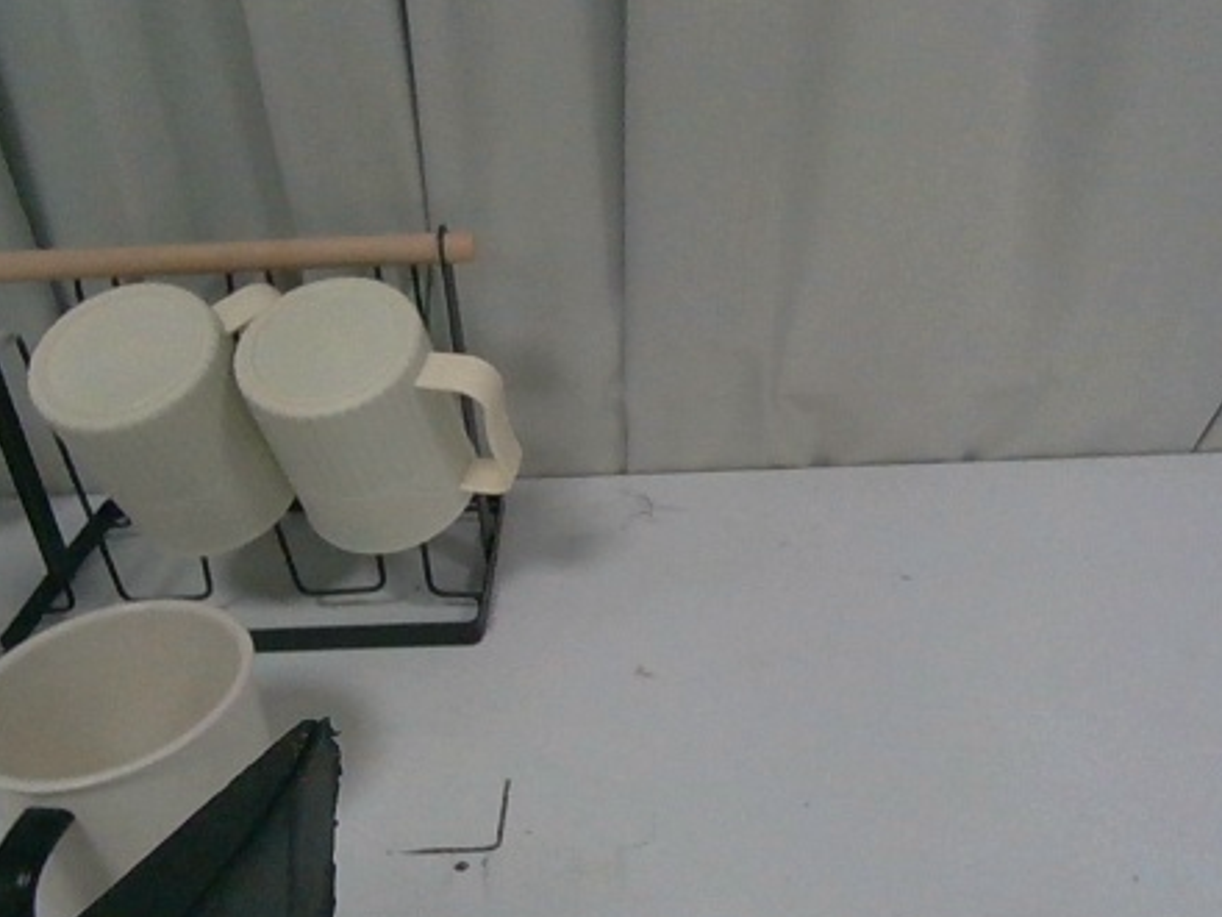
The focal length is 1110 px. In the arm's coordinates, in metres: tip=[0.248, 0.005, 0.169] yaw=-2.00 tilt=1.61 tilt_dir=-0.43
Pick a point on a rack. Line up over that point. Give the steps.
Rack: pixel (420, 262)
Going straight down, the gripper lands: below the picture
Offset right in the picture ≈ -0.115 m
Offset up in the picture ≈ 0.393 m
Picture right, in the arm's axes = (cos(yaw), sin(yaw)) = (cos(-2.00), sin(-2.00)) = (-0.416, -0.909)
Picture up, in the arm's axes = (-sin(yaw), cos(yaw)) = (0.909, -0.416)
Move = offset right · picture right + offset up · picture up = -0.115 · (-0.416, -0.909) + 0.393 · (0.909, -0.416) = (0.405, -0.059) m
Target = tip + move = (0.248, 0.005) + (0.405, -0.059) = (0.653, -0.054) m
Length of the move = √(0.405² + (-0.059)²) = 0.409 m
Already lined up (within 0.02 m)? 0.409 ≥ 0.02, so no
